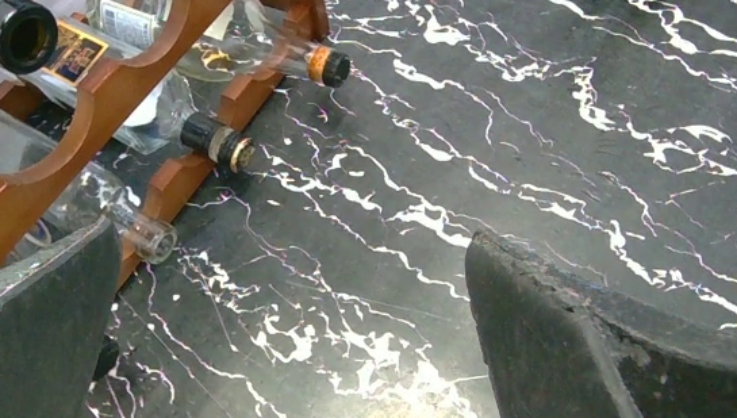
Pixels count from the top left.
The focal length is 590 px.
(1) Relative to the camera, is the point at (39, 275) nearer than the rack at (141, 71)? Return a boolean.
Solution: true
